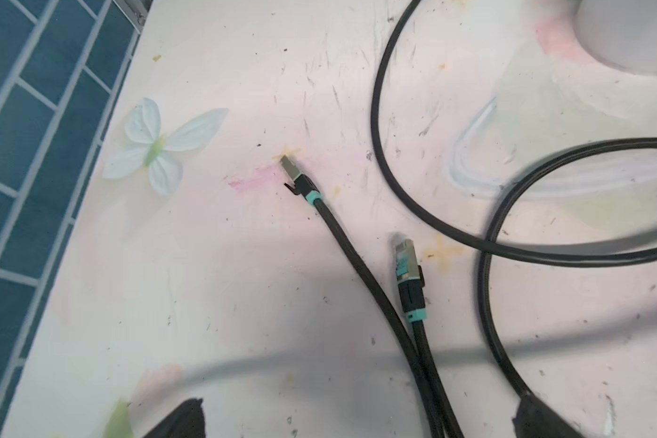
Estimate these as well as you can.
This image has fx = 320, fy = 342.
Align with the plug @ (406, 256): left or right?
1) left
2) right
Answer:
2
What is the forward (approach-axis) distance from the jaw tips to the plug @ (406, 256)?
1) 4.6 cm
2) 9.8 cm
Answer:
2
